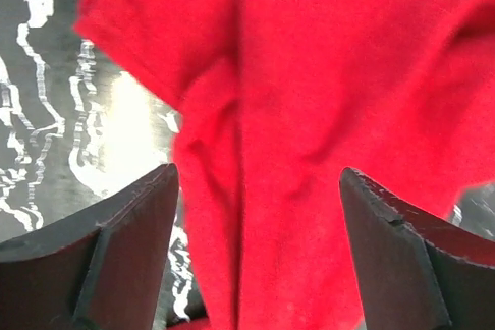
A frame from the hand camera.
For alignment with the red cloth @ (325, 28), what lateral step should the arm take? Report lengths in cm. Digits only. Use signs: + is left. -3.7
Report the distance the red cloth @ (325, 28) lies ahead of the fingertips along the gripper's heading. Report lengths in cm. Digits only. 11.6
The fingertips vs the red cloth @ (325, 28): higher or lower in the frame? lower
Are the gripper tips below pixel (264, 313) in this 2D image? no
